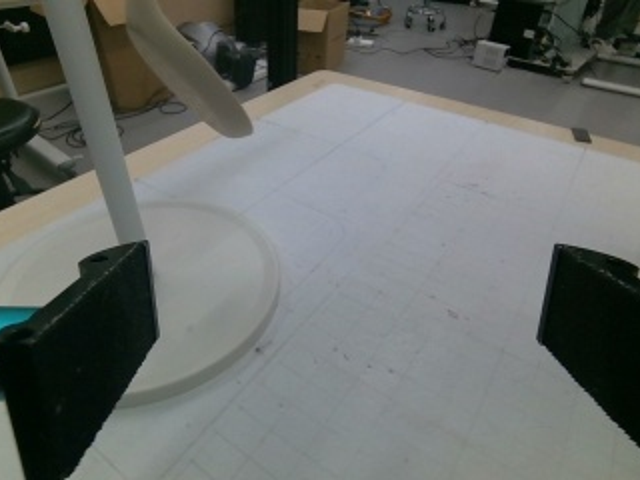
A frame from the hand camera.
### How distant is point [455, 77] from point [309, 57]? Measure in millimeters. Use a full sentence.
The direct distance between point [309, 57] and point [455, 77] works out to 992 mm.

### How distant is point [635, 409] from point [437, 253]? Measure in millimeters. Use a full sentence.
The direct distance between point [437, 253] and point [635, 409] works out to 320 mm.

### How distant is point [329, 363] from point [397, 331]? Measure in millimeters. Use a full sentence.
The direct distance between point [397, 331] and point [329, 363] works out to 58 mm.

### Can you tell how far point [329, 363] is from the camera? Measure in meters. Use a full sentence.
In this image, the depth of point [329, 363] is roughly 0.290 m.

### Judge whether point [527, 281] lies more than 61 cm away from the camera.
No.

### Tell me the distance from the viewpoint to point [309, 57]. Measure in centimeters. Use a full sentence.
The estimated depth of point [309, 57] from the camera is 268.9 cm.

